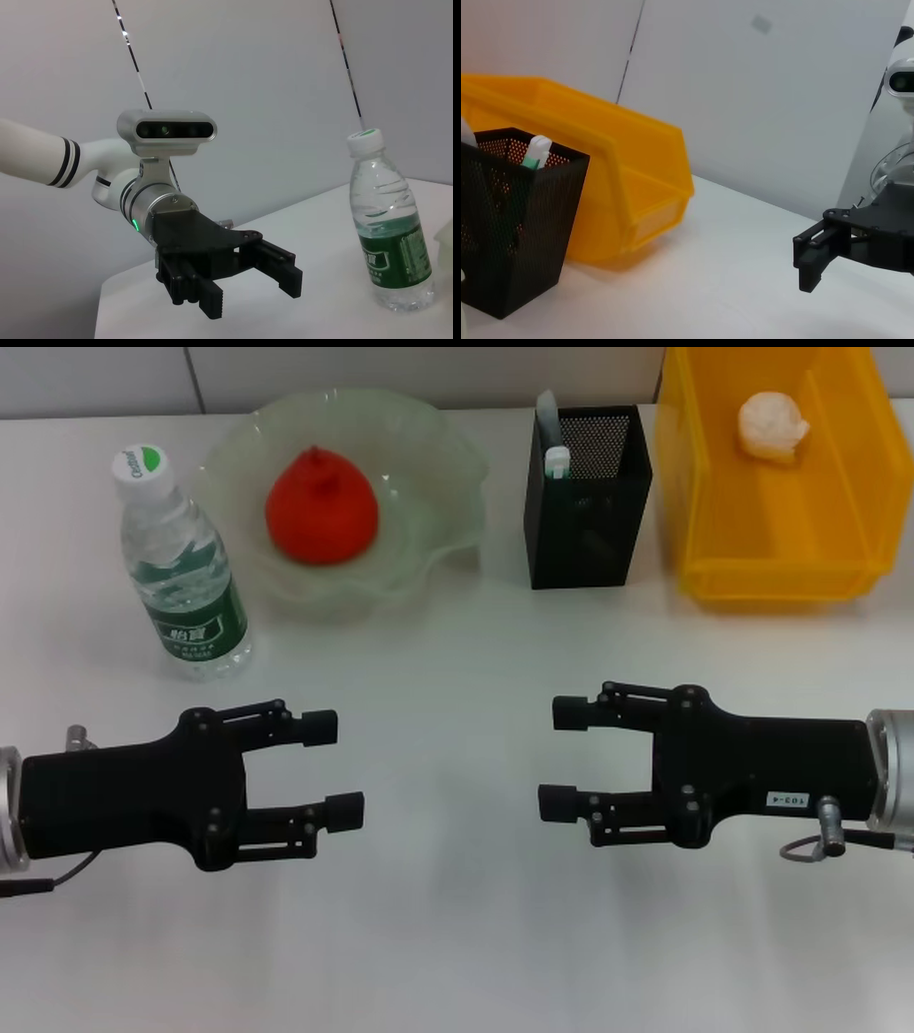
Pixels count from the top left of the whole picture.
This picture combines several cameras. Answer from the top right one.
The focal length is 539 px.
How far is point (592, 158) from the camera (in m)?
0.46
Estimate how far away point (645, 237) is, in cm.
49.7
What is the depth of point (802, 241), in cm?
41.4
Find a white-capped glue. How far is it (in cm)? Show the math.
Location: (537, 148)
Opposite edges: (531, 169), (544, 136)
Span in pixels = √((544 - 531)² + (169 - 136)²) = 35 px
Physical span ≈ 2.3 cm
Distance = focal length × physical span / span in pixels = 539 × 2.3 / 35 = 35.4 cm
